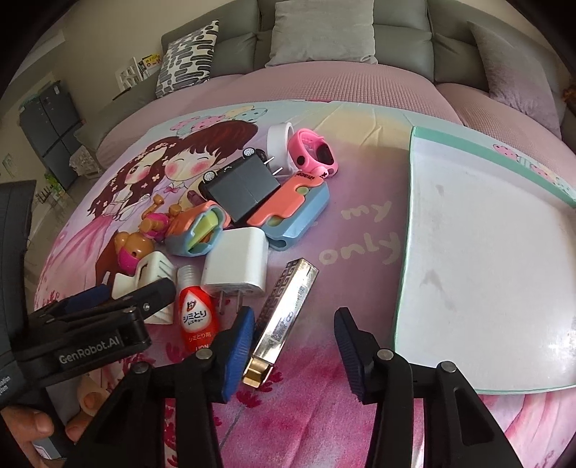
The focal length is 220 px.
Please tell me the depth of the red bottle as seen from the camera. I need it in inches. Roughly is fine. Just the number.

5

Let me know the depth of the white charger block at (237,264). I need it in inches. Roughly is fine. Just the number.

5

